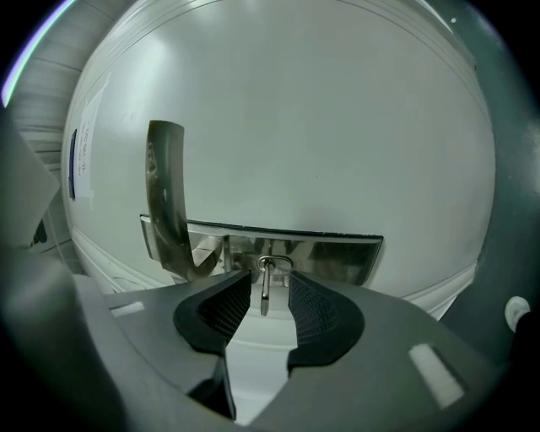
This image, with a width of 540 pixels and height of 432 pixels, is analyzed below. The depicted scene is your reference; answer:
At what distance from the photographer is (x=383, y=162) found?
97 mm

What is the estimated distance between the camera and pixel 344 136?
94 millimetres

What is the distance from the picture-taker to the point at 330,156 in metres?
0.101

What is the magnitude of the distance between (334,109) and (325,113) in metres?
0.010

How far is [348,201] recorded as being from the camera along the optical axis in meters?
0.111

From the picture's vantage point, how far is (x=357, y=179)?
0.345 feet

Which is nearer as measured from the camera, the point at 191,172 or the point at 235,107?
the point at 235,107

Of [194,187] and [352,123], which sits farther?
[194,187]

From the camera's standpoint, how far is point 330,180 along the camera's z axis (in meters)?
0.108

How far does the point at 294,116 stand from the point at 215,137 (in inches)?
2.80

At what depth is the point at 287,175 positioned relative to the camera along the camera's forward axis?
0.358 ft

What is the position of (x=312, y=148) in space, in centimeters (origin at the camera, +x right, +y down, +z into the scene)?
(3.7, -5.5, 10.0)

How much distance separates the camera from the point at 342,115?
8.6 centimetres

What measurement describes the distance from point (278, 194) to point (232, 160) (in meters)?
0.052

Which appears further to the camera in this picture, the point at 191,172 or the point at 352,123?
the point at 191,172

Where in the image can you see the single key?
[264,286]

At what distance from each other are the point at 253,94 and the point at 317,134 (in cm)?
6.6

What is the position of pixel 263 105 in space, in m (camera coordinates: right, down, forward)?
(-0.005, -0.090, 0.089)
